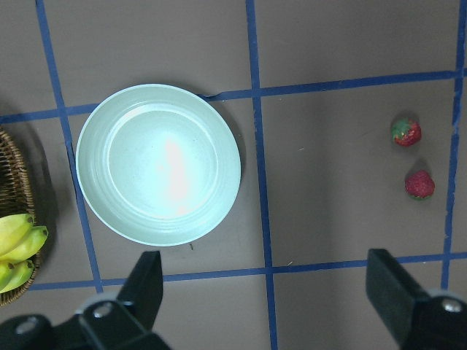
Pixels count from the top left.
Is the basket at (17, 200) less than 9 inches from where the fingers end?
No
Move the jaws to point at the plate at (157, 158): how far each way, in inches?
4.7 inches to the left and 0.1 inches up
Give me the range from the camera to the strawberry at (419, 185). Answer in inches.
~15.9 inches
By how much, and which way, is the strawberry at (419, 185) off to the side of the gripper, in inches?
7.7 inches to the right
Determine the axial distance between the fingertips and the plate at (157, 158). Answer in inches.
~10.5 inches
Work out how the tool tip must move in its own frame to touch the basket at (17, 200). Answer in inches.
11.8 inches to the left, 2.0 inches down and 10.3 inches forward
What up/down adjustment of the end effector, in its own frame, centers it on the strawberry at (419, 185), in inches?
1.0 inches down
